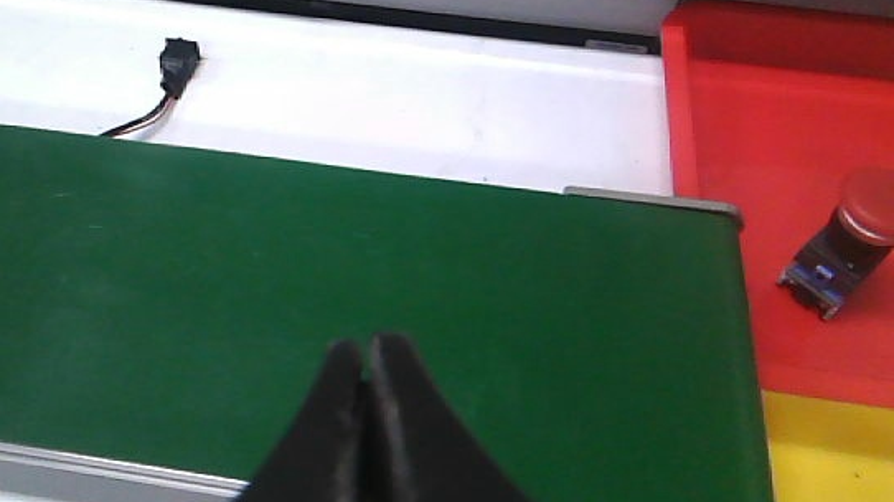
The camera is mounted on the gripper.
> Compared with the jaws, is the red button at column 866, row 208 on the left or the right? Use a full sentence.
Relative to my fingers, the red button at column 866, row 208 is on my right.
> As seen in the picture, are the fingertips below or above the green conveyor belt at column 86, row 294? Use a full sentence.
In the picture, the fingertips are below the green conveyor belt at column 86, row 294.
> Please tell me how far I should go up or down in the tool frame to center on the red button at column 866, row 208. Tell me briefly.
It's 6.5 cm down in the gripper's frame.
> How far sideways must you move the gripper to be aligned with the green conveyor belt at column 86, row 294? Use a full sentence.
Laterally, the green conveyor belt at column 86, row 294 lies away from the gripper tips by 11.9 cm to the left.
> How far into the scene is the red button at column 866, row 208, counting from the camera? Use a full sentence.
The red button at column 866, row 208 sits 35.6 cm from the camera.
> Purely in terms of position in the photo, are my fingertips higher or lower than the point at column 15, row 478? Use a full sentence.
In the photo, the fingertips appear higher than the point at column 15, row 478.
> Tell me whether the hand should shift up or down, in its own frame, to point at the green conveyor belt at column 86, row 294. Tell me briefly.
Go down.
